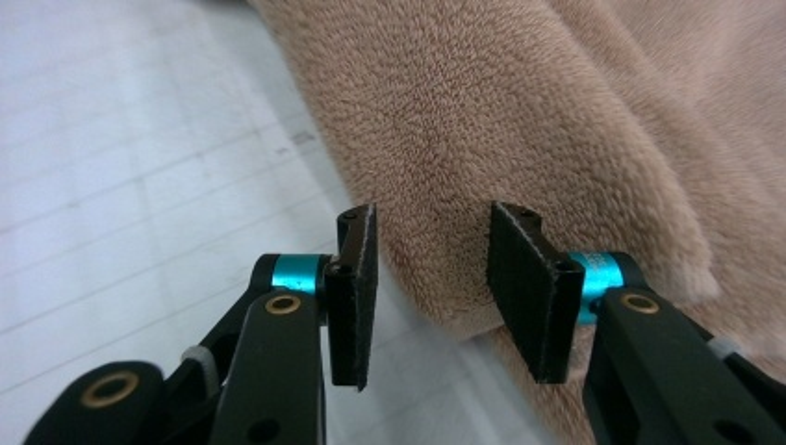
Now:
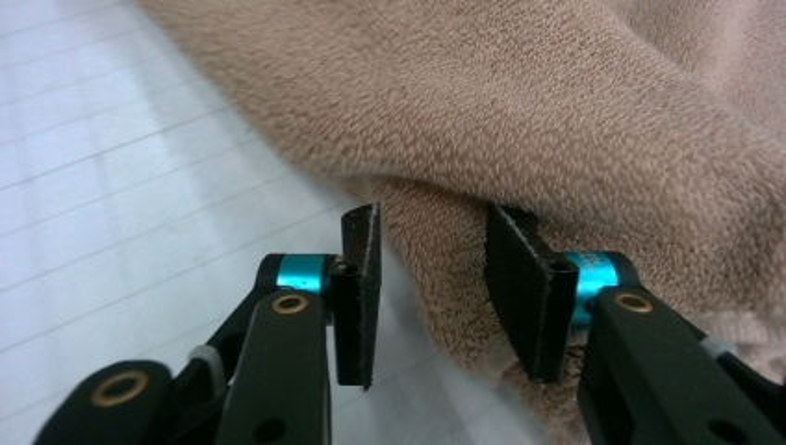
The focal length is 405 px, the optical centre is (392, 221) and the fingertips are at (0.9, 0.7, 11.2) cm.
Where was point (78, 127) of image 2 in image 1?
[119, 151]
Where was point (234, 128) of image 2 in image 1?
[267, 151]
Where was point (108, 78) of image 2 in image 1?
[148, 105]
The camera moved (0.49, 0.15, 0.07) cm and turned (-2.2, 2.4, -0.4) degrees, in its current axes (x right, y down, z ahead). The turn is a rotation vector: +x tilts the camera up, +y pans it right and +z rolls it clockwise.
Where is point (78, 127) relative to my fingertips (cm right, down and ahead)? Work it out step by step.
Match in image 1: (119, 151)
Lens distortion: small
With the camera's turn undone = (119, 151) rotated by (2.2, -2.4, 0.4) degrees = (92, 130)
Parallax in x = 92 - 78 = 14 px
Pixels from centre = 92 - 392 = -300 px
Depth = (focal length × move right - pixels from centre × move ahead) / parallax = (405 × 0.49 - (-300) × 0.07) / 14 = (198.45 - (-21)) / 14 = 219.45 / 14 = 15.7 cm
Right of the camera = (x - centre x) × depth / focal length = (78 - 392) × 15.7 / 405 = -12.2 cm
Down from the camera = (y - centre y) × depth / focal length = (127 - 221) × 15.7 / 405 = -3.6 cm
From the fingertips = (right, down, depth) - fingertips = (-12.2, -3.6, 15.7) - (0.9, 0.7, 11.2) = (-13.1, -4.3, 4.5) cm
If I closed now, would that point be between the fingertips? no
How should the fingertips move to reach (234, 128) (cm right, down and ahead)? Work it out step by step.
Match in image 1: (267, 151)
Lens distortion: small
With the camera's turn undone = (267, 151) rotated by (2.2, -2.4, 0.4) degrees = (248, 133)
Parallax in x = 248 - 234 = 14 px
Pixels from centre = 248 - 392 = -144 px
Depth = (focal length × move right - pixels from centre × move ahead) / parallax = (405 × 0.49 - (-144) × 0.07) / 14 = (198.45 - (-10.08)) / 14 = 208.53 / 14 = 14.9 cm
Right of the camera = (x - centre x) × depth / focal length = (234 - 392) × 14.9 / 405 = -5.8 cm
Down from the camera = (y - centre y) × depth / focal length = (128 - 221) × 14.9 / 405 = -3.4 cm
From the fingertips = (right, down, depth) - fingertips = (-5.8, -3.4, 14.9) - (0.9, 0.7, 11.2) = (-6.7, -4.1, 3.7) cm
If I closed now, would that point be between the fingertips? no
